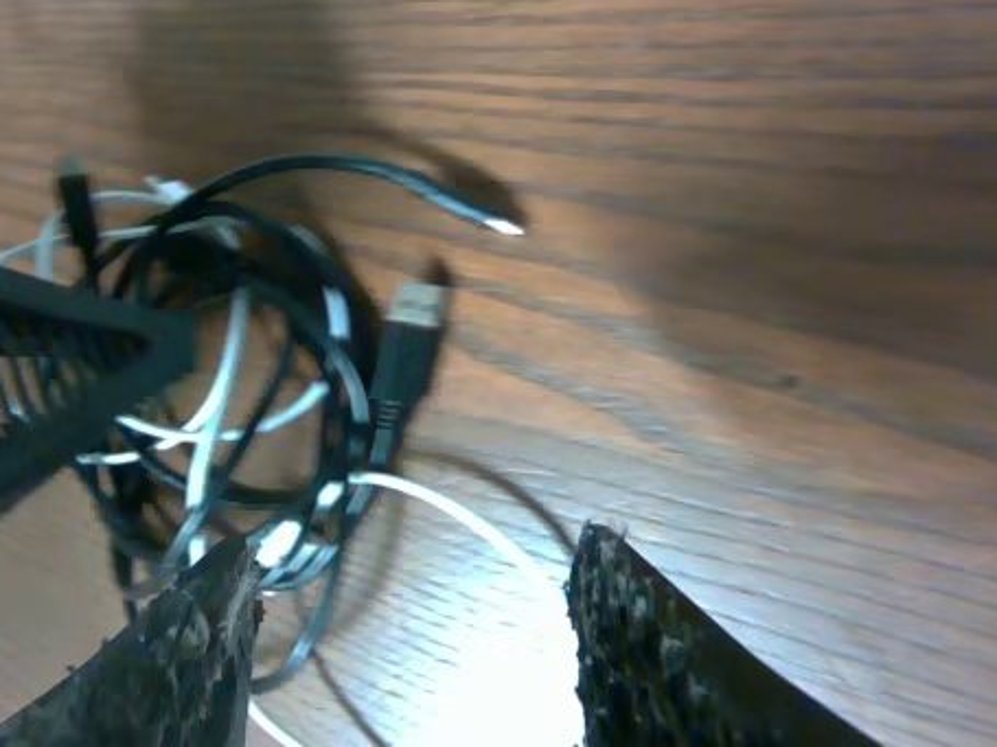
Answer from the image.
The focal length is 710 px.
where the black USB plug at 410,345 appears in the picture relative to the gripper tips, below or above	above
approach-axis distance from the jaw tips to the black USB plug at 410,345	10.6 centimeters
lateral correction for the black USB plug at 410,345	0.3 centimeters right
